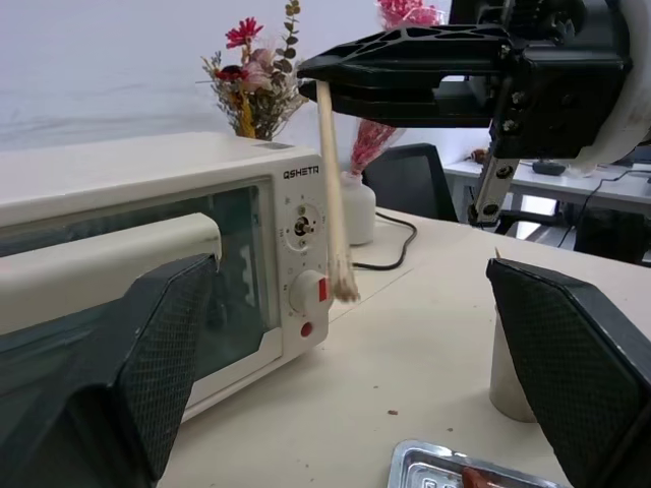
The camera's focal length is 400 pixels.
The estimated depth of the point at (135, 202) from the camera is 21.9 cm.
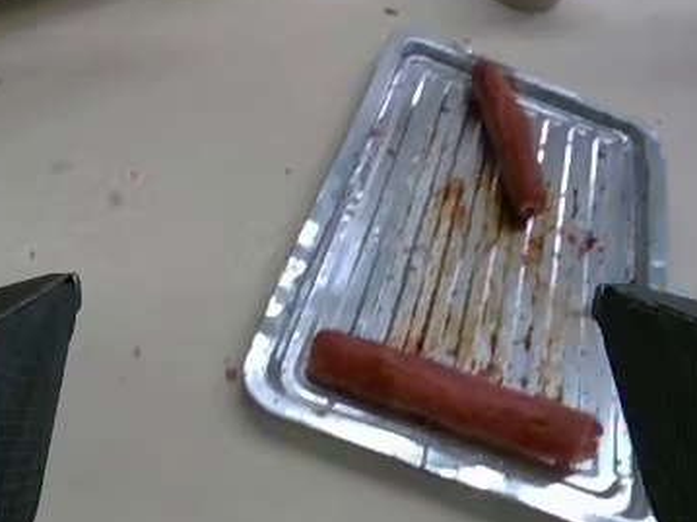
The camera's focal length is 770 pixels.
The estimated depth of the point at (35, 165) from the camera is 29.1 cm.
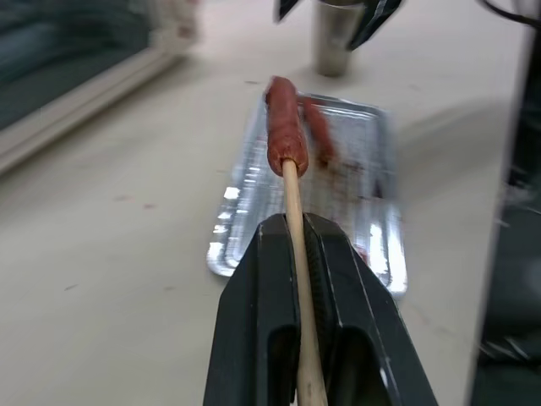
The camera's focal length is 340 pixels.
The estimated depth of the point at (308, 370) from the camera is 6.4 cm.
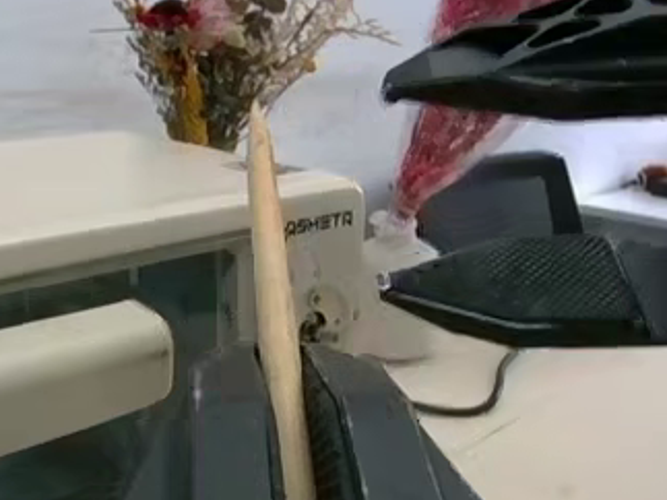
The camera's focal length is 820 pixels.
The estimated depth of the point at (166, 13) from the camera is 60.4 cm.
